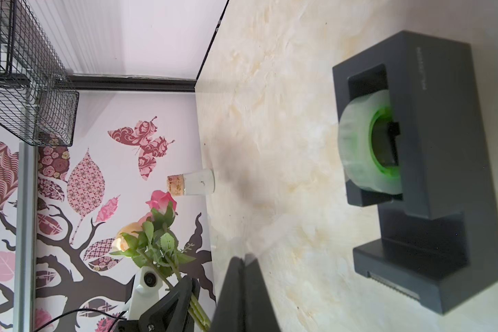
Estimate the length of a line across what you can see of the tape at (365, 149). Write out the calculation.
Real span: about 4.3 cm
Edge pixels: (360, 97), (373, 190)
Apparent span = sqrt((373 - 360)^2 + (190 - 97)^2) = 94 px
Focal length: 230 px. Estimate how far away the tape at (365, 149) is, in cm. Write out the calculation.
Depth = focal length * real span / apparent span = 230 * 4.3 / 94 = 10.5 cm
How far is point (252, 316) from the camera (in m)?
0.06
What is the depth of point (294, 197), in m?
0.28
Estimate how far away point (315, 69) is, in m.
0.24
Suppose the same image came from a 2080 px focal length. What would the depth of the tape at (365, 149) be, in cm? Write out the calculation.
Depth = focal length * real span / apparent span = 2080 * 4.3 / 94 = 95.1 cm
